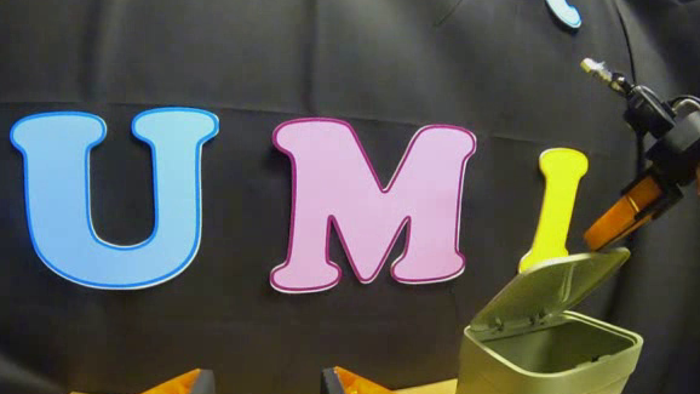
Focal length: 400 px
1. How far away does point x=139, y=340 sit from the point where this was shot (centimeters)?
51
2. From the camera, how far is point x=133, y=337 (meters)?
0.50
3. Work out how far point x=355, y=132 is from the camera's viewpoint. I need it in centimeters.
58
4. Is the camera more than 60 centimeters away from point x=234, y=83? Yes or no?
No.
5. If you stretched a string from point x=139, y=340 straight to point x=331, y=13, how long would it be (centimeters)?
67
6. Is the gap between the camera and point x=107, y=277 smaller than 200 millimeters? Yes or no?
No.
